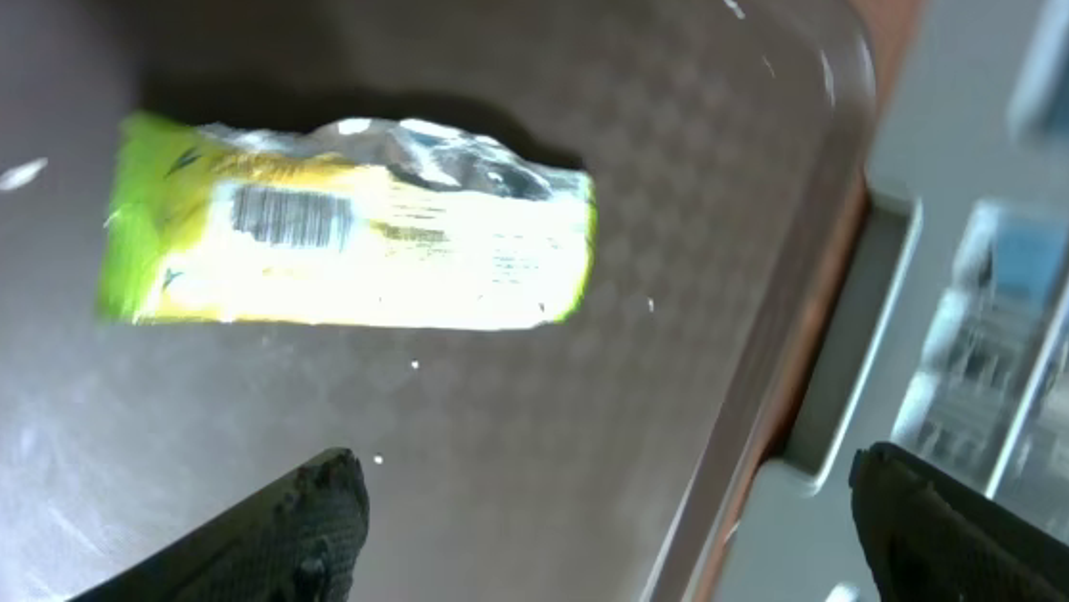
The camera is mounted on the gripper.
Determine the physical width of the yellow-green snack wrapper.

Roughly 52 mm.

how long the yellow-green snack wrapper is?

Looks like 126 mm.

